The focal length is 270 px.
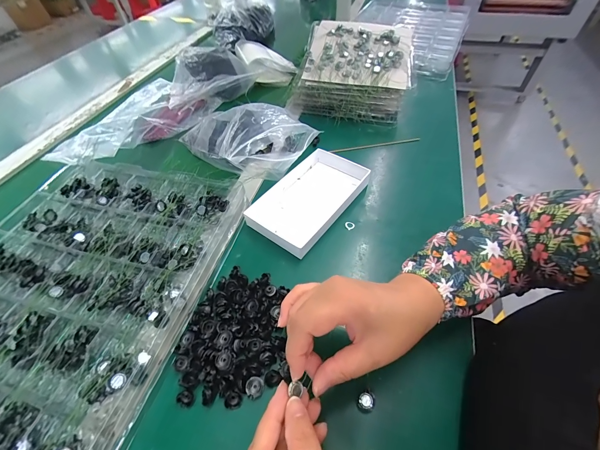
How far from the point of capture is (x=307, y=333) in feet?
0.617

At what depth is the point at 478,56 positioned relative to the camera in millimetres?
2115

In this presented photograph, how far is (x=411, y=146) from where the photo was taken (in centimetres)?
50.2

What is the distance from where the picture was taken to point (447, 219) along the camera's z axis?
0.390 m

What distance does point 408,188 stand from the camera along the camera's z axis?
44.0 cm

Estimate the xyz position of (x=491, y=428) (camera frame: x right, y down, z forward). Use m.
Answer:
(0.193, 0.206, 0.277)

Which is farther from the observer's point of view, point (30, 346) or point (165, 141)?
point (165, 141)

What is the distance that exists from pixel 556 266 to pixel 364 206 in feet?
0.719

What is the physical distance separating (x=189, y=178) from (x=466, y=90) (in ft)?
8.062

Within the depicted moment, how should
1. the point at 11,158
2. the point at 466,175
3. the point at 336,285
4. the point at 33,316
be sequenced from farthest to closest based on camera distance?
the point at 466,175 → the point at 11,158 → the point at 33,316 → the point at 336,285

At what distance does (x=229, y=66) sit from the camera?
59.3 centimetres

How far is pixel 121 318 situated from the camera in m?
0.296

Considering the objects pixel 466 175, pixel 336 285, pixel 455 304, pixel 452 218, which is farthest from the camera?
pixel 466 175

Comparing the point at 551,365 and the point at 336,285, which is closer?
the point at 336,285

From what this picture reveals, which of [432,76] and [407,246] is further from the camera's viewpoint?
[432,76]

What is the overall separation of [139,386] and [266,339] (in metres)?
0.126

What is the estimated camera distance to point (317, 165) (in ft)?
1.564

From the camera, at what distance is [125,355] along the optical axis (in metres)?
0.275

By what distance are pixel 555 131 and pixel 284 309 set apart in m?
2.706

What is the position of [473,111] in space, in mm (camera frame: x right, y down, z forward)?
(1285, -845, 2038)

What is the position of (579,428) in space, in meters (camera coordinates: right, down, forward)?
(0.256, 0.186, 0.251)

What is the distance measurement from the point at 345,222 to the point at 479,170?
5.360 ft

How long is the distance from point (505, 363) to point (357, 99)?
1.485ft
